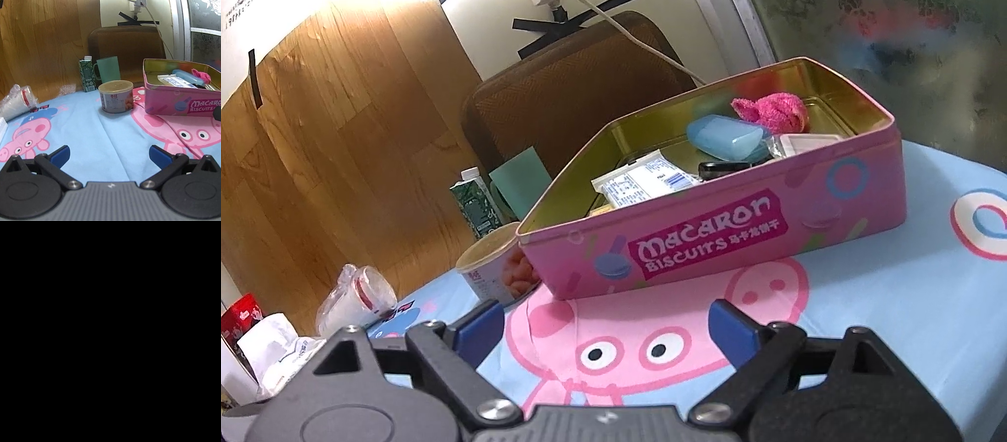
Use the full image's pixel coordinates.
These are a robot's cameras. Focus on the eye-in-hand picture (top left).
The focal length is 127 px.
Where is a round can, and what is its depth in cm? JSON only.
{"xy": [116, 96], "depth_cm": 26.8}
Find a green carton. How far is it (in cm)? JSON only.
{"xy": [86, 74], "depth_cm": 42.1}
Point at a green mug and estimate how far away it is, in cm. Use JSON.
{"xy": [107, 68], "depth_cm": 43.2}
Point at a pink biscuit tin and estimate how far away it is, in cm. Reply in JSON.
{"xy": [184, 102], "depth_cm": 23.1}
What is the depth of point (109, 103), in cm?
27.9
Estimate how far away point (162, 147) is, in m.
0.192
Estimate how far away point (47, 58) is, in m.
0.399
